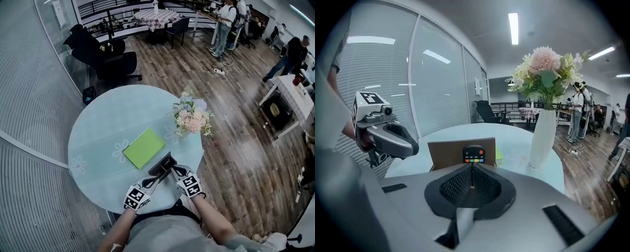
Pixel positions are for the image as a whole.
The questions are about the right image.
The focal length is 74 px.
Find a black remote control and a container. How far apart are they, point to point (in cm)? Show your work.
Black remote control: at (473, 153), depth ≈ 14.2 cm
Container: at (461, 153), depth ≈ 15.8 cm
Difference across the image ≈ 2.7 cm
Depth difference = 15.8 - 14.2 = 1.6 cm
Distance = √(difference across the image² + depth difference²) = √(2.7² + 1.6²) = 3.1 cm
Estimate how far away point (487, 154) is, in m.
0.156
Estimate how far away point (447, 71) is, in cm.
93.3
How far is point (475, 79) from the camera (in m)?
1.828
